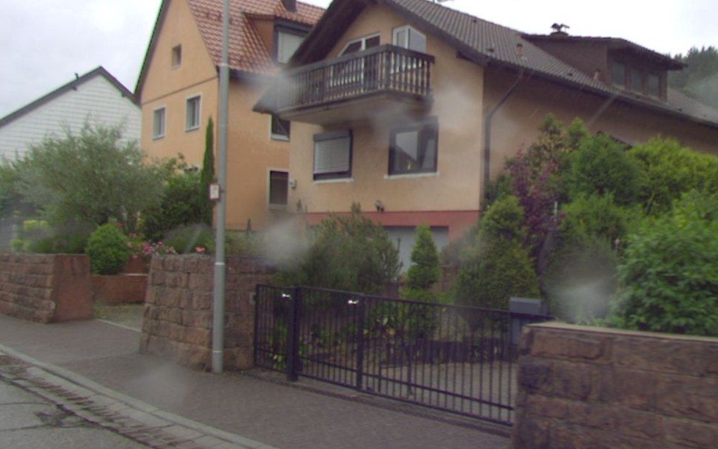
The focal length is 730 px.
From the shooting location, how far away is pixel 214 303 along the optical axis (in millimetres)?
9743

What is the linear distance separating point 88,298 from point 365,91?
7.66 m

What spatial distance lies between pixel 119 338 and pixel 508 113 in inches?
387

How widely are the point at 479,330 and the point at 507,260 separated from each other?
106 centimetres

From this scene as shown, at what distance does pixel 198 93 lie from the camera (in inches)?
1192

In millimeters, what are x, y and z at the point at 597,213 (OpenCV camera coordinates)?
(4163, -201, 12394)

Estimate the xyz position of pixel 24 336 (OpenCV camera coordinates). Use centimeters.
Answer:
(-589, 194, 1406)

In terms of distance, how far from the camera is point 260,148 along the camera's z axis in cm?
2972

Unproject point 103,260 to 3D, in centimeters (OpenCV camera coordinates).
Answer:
(-603, 83, 1861)

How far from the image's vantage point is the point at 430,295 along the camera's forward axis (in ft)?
32.9

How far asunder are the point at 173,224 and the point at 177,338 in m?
14.4

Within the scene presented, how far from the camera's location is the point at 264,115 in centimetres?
2982

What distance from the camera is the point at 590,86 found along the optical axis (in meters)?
17.7

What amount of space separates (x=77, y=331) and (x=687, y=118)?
17182mm

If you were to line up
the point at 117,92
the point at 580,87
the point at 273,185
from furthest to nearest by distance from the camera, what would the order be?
1. the point at 117,92
2. the point at 273,185
3. the point at 580,87

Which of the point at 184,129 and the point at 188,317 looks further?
the point at 184,129

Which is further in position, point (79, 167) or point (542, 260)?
point (79, 167)

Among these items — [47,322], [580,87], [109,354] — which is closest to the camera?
[109,354]

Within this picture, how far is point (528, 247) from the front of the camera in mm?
10106

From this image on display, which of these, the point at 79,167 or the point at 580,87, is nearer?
the point at 580,87

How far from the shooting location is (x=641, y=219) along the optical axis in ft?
40.6

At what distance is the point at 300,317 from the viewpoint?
10614 mm

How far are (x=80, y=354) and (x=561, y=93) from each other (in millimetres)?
12934
